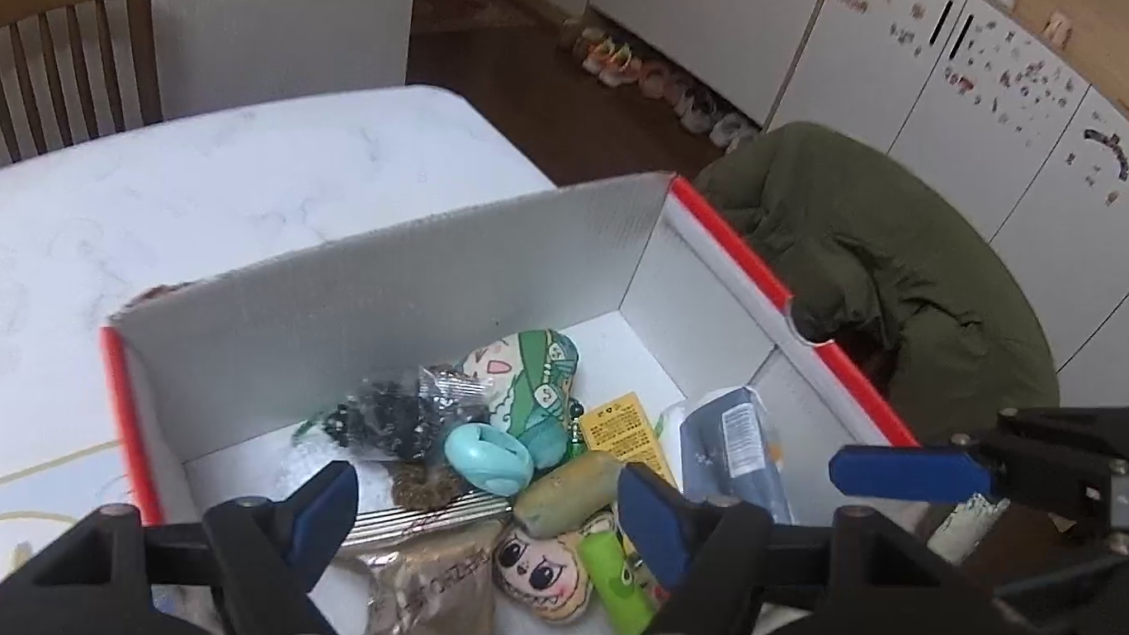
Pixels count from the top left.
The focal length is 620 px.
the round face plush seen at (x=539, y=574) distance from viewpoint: 24.2 centimetres
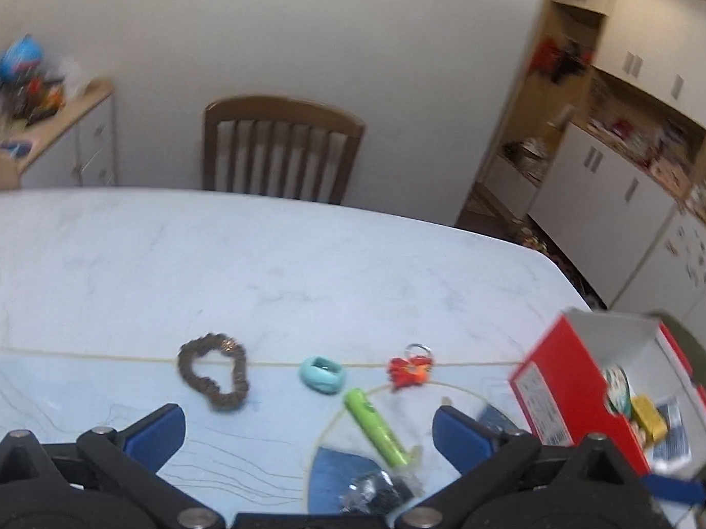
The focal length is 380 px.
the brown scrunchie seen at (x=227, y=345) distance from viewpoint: 33.5 centimetres
